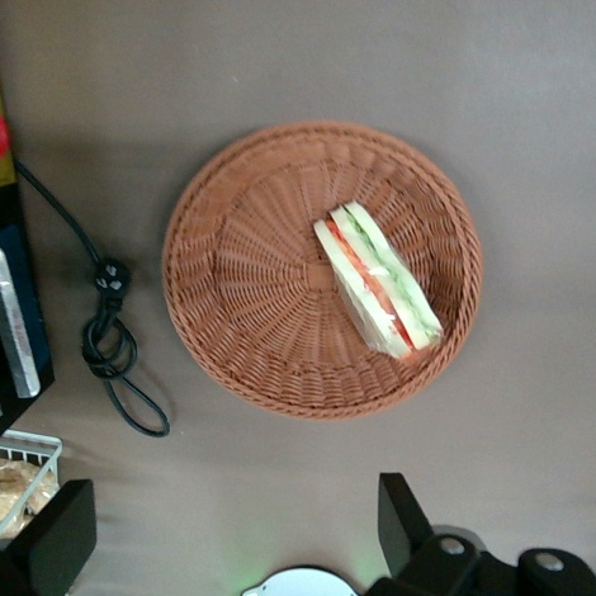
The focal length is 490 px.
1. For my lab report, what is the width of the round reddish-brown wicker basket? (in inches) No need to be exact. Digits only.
11
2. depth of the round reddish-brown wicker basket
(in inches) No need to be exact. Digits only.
20
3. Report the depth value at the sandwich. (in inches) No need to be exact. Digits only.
16
